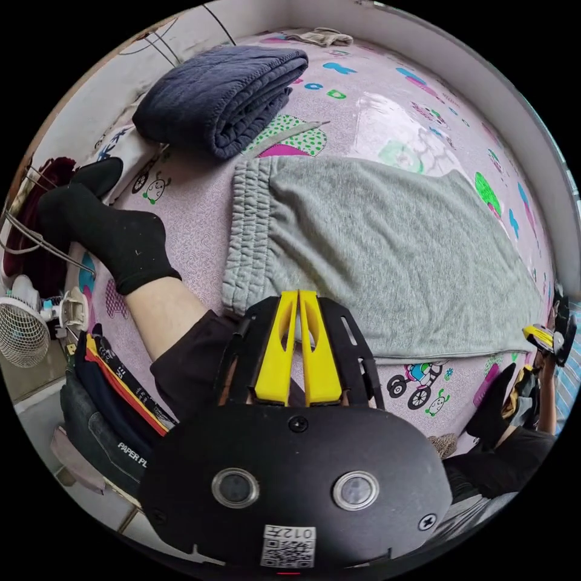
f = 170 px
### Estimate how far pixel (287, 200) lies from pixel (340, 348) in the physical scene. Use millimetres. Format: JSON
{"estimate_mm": 153}

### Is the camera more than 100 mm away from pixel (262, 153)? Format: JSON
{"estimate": true}

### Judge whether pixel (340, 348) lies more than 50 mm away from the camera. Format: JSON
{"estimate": true}

